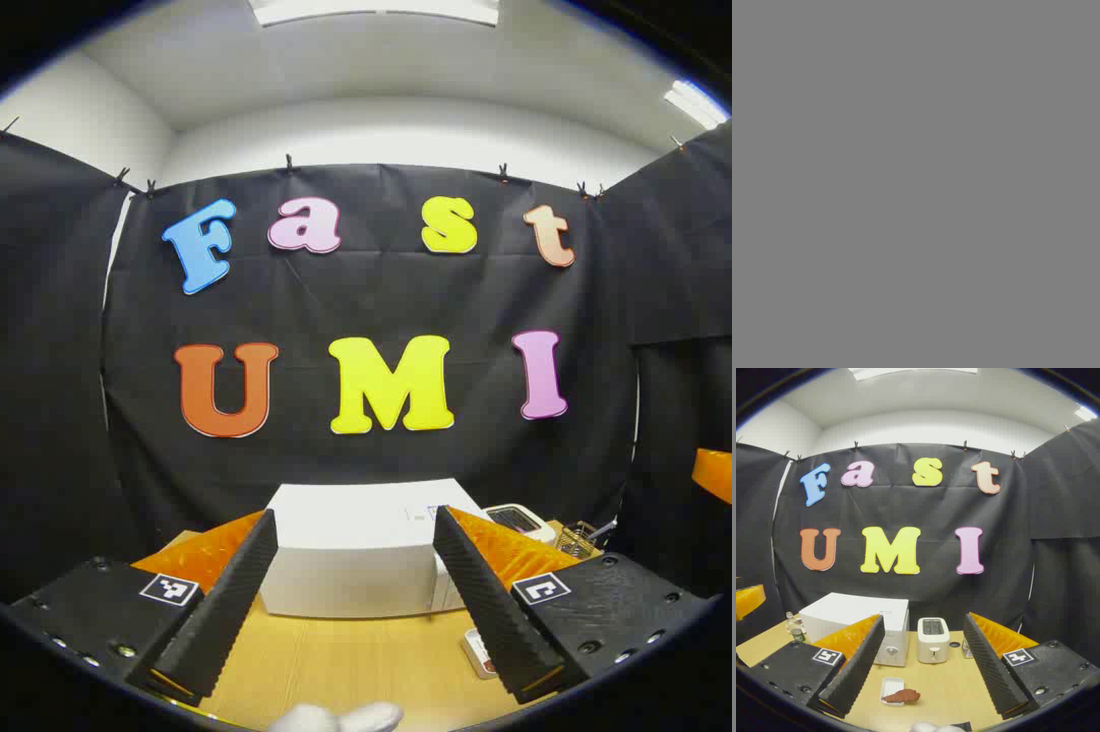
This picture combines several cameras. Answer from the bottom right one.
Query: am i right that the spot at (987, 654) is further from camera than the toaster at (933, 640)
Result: no
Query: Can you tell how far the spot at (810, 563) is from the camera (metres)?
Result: 0.906 m from the camera.
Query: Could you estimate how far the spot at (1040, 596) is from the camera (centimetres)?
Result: 68.6 cm or so.
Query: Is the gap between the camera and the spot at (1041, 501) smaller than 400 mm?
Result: no
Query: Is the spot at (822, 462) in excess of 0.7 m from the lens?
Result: yes
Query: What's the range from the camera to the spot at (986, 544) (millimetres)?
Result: Estimated at 877 mm.
